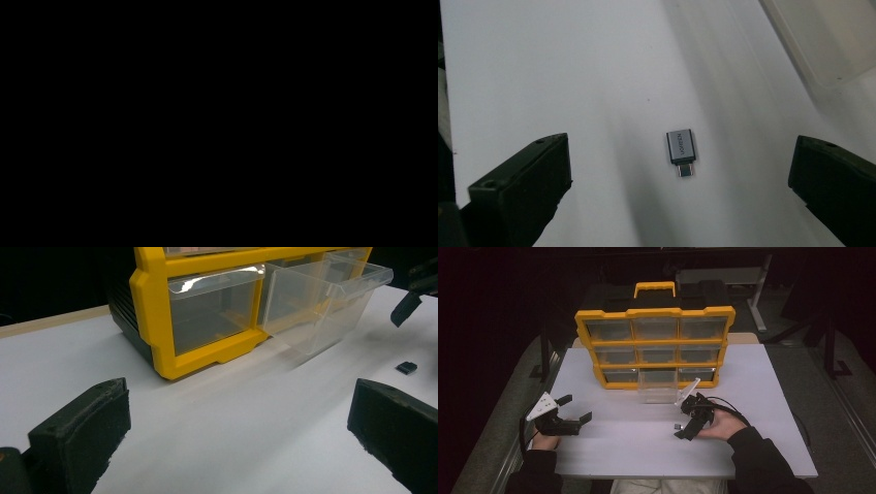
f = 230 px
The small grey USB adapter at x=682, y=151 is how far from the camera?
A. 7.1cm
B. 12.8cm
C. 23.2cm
B

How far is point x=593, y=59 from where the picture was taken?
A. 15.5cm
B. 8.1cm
A

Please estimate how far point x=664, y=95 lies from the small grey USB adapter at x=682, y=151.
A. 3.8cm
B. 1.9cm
A

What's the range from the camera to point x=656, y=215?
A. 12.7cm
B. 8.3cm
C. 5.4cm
A

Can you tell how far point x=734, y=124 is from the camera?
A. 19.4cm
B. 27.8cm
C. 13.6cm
C

